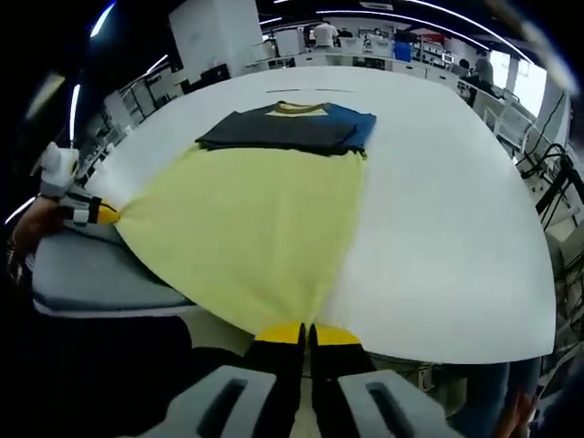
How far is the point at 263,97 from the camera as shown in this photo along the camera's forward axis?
0.471 m

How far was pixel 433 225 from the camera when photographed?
0.165 meters

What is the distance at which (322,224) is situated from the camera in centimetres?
17.1

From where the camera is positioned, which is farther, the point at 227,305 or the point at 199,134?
the point at 199,134

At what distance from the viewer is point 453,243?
0.495 ft

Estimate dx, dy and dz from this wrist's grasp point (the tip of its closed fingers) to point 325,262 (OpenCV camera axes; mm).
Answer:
(6, -33, 23)

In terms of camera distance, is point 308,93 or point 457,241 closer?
point 457,241

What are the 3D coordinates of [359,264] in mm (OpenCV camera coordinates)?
(48, 25, 156)

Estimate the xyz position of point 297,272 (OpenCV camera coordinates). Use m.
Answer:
(-0.005, 0.030, 0.147)

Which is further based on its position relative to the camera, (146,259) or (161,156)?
(161,156)

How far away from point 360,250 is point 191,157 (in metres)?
0.335

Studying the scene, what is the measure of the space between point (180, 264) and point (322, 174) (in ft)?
0.598

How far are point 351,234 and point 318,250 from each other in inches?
1.39

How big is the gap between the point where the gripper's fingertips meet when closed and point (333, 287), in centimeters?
2.6

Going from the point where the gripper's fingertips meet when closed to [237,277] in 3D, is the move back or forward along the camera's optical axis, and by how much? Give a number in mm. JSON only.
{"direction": "forward", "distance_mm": 22}

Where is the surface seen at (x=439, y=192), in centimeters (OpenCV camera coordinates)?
(16.6, -5.1, 18.8)

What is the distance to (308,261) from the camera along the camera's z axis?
0.499 ft

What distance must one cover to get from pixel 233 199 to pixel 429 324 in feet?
0.751

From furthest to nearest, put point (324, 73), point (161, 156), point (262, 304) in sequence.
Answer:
point (324, 73)
point (161, 156)
point (262, 304)

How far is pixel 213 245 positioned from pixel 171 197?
0.140m

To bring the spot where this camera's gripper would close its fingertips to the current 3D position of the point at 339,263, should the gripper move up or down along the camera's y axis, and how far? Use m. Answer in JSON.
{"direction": "up", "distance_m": 0.032}

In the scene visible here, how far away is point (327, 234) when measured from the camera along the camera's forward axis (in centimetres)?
16.6

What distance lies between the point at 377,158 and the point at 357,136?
5.7cm

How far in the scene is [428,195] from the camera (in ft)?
0.613

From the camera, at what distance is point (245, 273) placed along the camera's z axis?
0.151m

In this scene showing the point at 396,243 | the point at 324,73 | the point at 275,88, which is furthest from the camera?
the point at 324,73

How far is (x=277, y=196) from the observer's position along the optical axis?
0.197 metres
